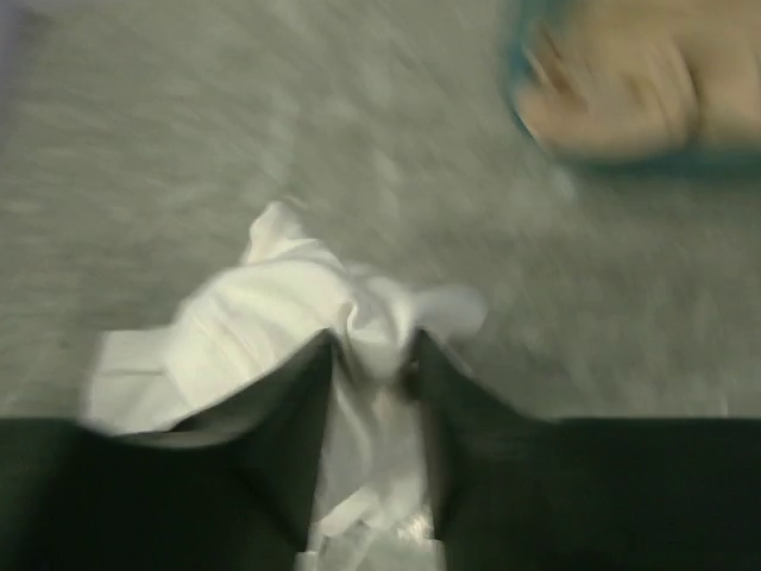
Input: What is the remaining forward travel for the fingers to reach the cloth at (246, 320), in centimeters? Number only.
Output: 2.1
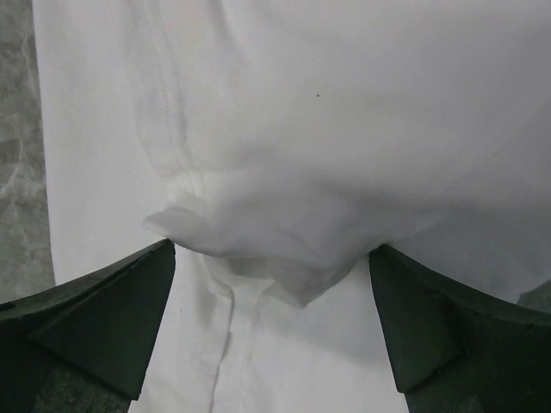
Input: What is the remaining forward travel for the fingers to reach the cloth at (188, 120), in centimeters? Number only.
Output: 4.9
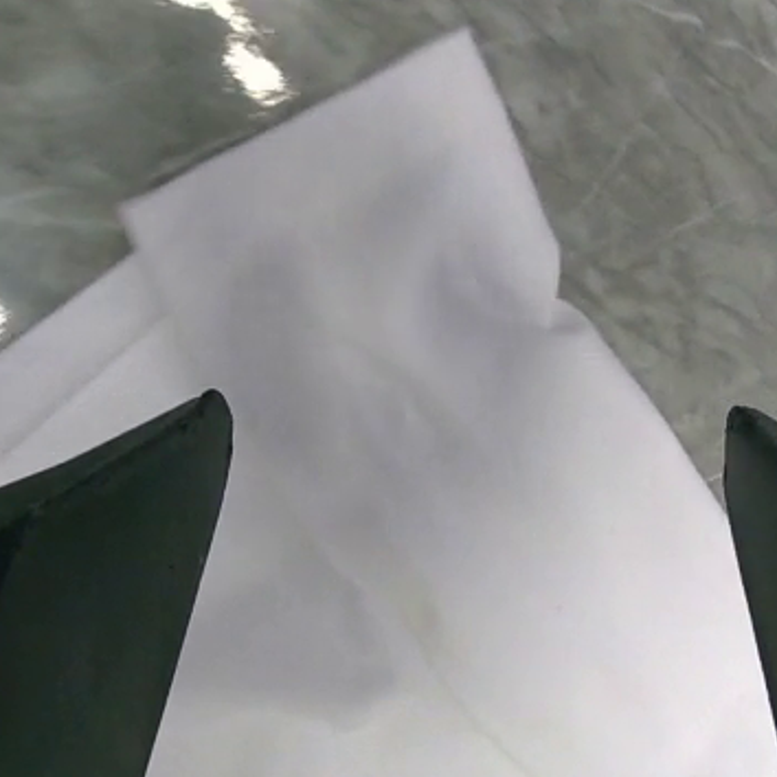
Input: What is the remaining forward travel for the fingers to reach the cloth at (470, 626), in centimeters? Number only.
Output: 1.9
